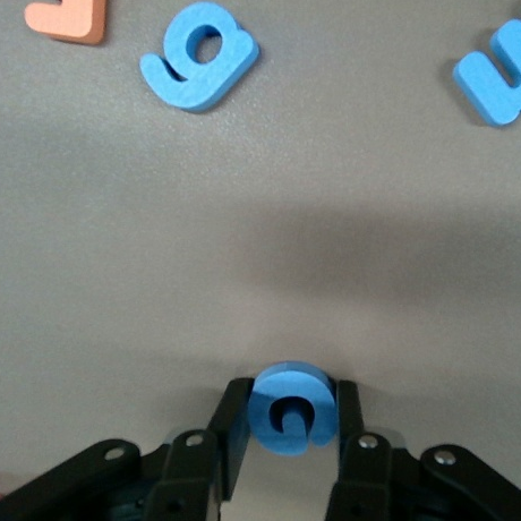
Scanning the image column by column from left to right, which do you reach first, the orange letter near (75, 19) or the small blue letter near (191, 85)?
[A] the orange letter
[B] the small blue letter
[A] the orange letter
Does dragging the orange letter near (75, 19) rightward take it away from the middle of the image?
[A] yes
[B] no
[B] no
